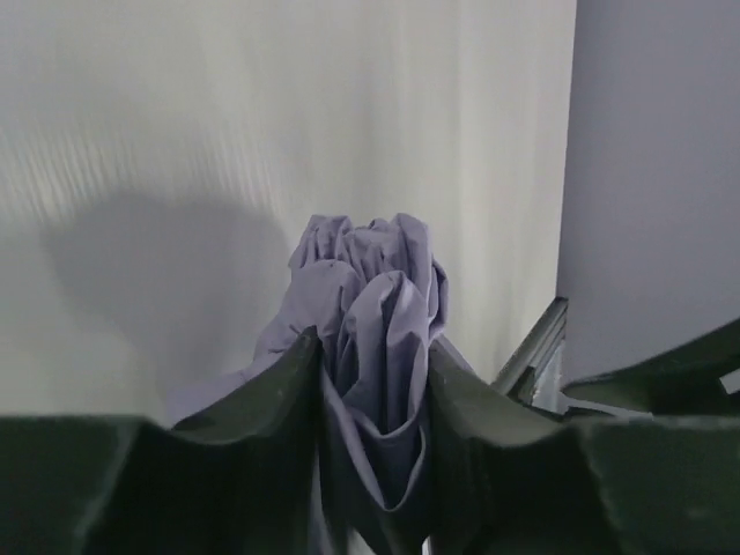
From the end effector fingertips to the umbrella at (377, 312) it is 3cm.
